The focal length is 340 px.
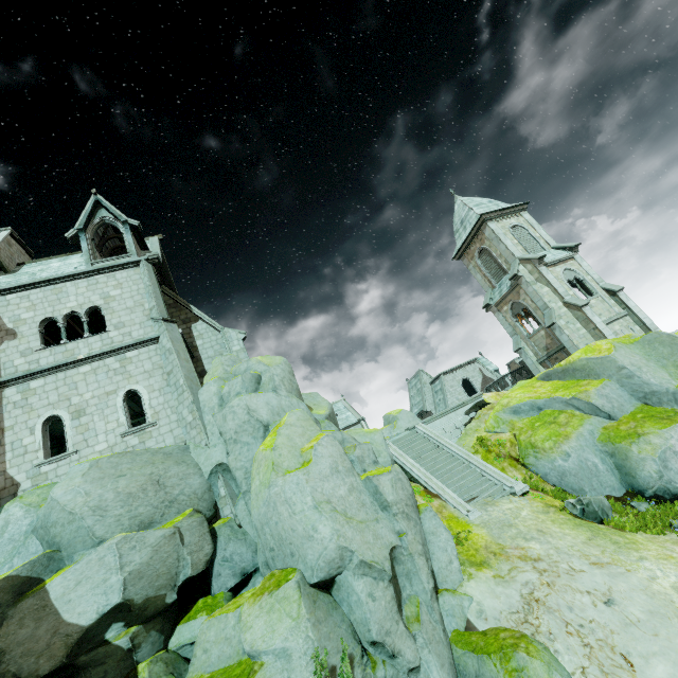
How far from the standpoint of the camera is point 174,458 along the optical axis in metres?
13.6

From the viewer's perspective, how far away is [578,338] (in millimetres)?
25016

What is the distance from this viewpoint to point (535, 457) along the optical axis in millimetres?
16531

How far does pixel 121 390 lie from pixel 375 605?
45.2 feet

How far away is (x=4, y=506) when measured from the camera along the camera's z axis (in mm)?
12336

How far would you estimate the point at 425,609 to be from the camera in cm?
938

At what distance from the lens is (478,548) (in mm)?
12062

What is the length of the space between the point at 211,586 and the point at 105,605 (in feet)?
10.4

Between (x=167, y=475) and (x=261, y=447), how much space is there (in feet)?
14.2

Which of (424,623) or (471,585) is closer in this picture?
(424,623)

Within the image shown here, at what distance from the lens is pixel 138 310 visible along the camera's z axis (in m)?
17.7

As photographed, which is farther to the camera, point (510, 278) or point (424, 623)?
point (510, 278)

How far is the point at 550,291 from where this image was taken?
26.4 metres

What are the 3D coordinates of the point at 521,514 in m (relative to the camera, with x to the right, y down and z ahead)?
(7.20, 6.91, 13.36)

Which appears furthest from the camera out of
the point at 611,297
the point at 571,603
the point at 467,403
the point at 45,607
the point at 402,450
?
the point at 611,297

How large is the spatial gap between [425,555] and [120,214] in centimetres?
2360

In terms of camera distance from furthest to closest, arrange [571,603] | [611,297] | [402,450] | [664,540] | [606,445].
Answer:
1. [611,297]
2. [402,450]
3. [606,445]
4. [664,540]
5. [571,603]

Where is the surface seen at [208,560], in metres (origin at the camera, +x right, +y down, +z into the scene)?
(-4.28, 7.27, 11.10)

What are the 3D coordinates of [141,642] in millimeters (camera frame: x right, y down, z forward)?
(-5286, 8121, 9070)

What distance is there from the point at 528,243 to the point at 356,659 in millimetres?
31092

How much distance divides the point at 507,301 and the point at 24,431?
32557mm

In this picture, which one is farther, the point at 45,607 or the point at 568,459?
the point at 568,459

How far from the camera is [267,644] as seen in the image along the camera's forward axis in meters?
7.48
